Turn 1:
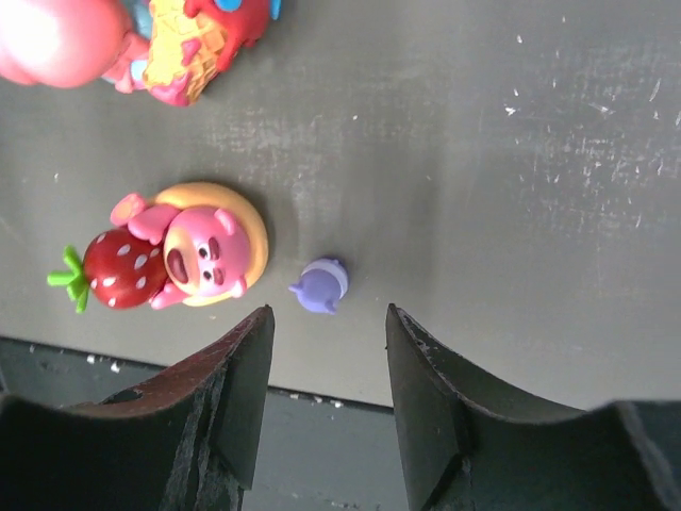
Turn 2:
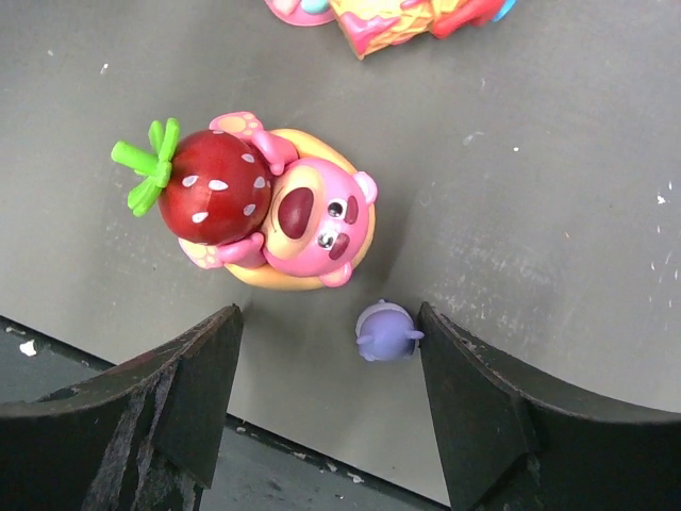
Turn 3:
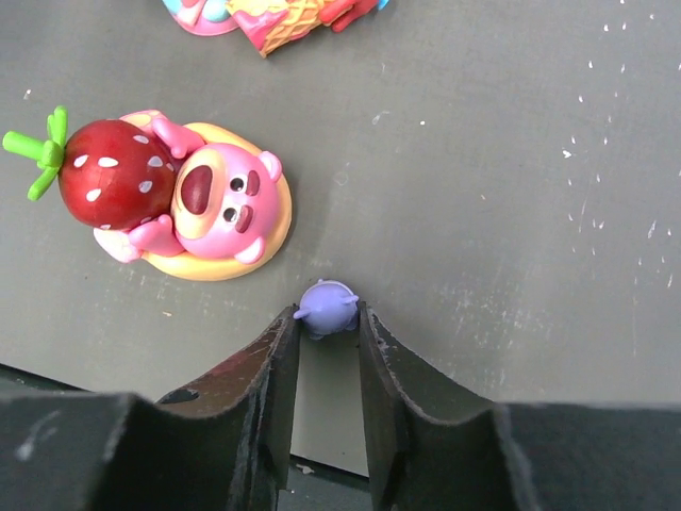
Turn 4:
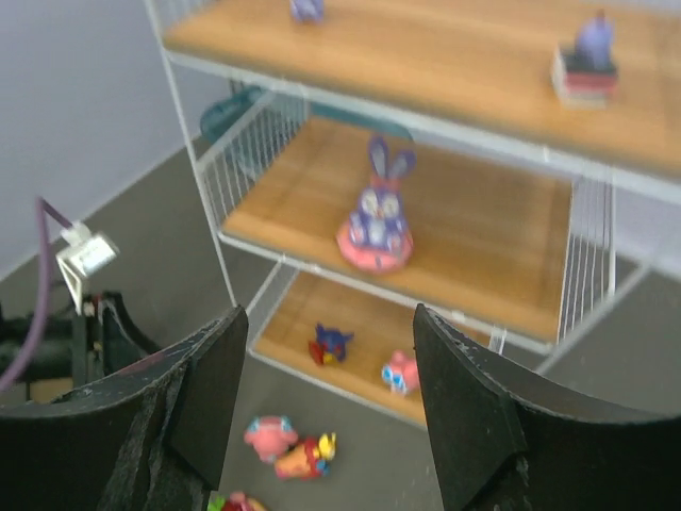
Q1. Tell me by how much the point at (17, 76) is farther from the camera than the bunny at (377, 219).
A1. 24.5 cm

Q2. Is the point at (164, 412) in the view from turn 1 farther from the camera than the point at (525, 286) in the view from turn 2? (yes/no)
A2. no

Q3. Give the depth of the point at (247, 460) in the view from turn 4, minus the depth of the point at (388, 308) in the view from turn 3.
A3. 33.2 cm

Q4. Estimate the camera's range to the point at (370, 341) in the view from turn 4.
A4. 56.9 cm

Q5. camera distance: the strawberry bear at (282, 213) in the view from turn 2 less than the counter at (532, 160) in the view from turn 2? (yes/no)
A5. yes

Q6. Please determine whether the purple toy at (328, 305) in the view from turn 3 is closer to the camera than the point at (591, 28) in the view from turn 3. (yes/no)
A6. yes

